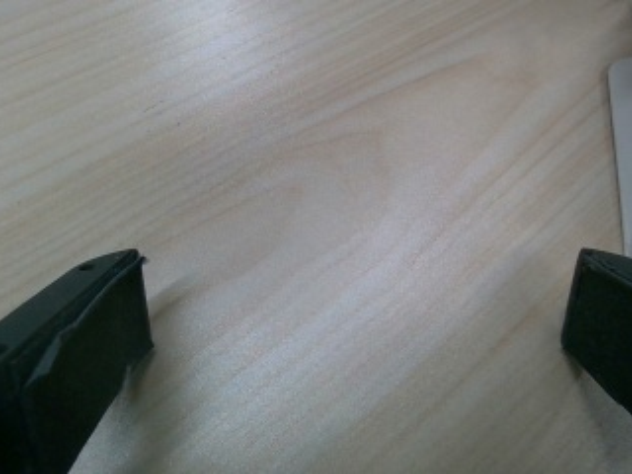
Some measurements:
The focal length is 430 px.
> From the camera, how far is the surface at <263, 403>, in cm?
approximately 9.4 cm
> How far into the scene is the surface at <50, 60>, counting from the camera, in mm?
approximately 140 mm
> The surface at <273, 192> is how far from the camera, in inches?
approximately 4.7 in
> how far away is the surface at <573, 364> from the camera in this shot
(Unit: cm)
approximately 9.9 cm
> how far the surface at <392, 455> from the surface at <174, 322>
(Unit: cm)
approximately 5.7 cm
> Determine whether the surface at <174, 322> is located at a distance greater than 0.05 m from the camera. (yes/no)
yes
